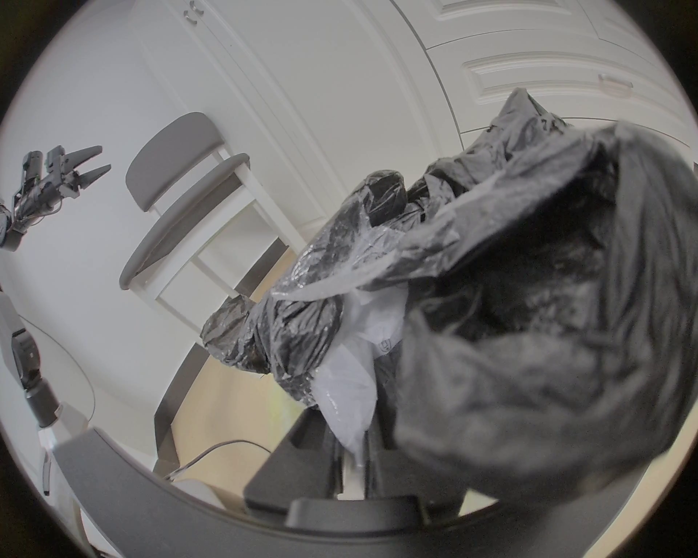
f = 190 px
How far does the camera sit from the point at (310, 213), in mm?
665 millimetres from the camera.
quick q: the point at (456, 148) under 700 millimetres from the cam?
Yes
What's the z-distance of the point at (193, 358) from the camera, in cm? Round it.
68 centimetres, roughly.
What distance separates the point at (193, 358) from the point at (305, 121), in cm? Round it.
About 102 centimetres, straight-line.
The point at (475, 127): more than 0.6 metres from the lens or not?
No
